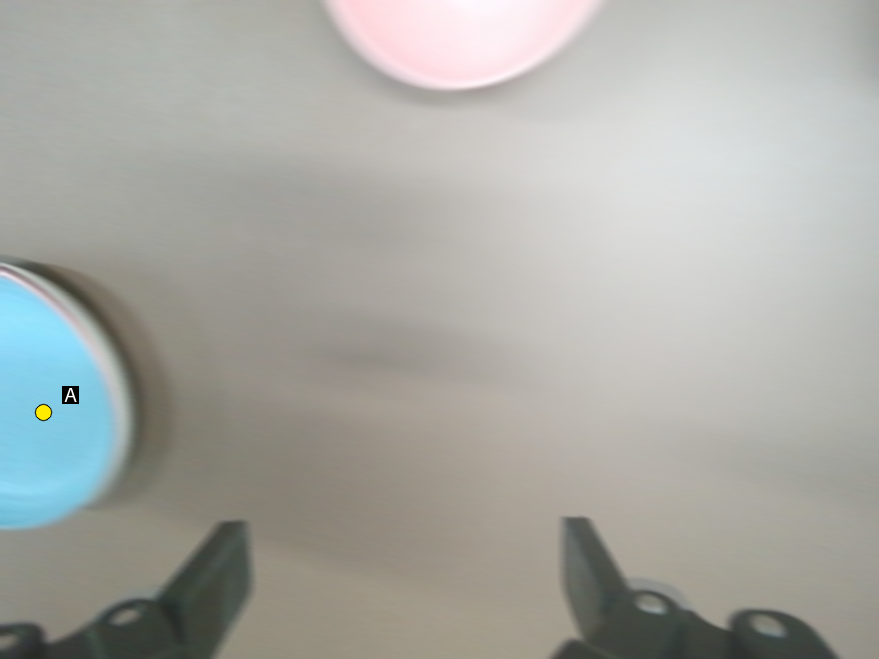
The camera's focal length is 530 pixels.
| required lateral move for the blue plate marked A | Left. |
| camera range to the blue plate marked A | 39.2 cm. |
